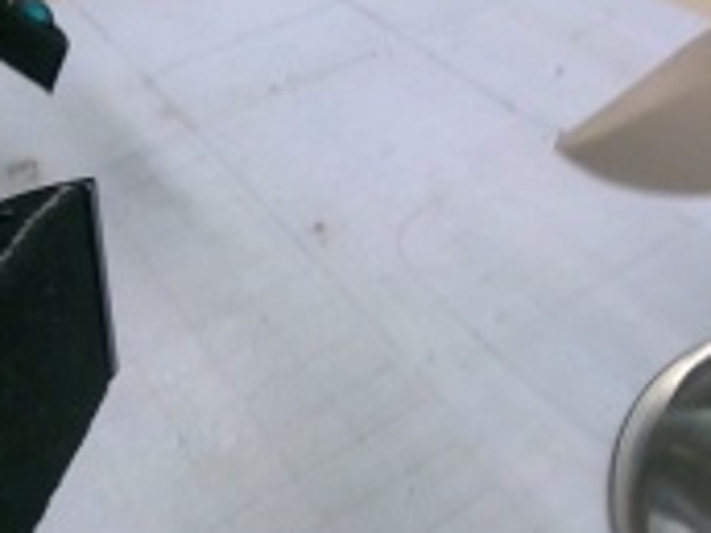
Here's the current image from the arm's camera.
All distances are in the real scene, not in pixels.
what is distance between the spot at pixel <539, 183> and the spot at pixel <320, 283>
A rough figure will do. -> 4 in.
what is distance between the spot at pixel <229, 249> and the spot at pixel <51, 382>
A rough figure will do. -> 11 in.
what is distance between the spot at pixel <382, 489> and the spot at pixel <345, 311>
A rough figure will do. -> 3 in.
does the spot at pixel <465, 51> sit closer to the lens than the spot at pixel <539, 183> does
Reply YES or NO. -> NO.
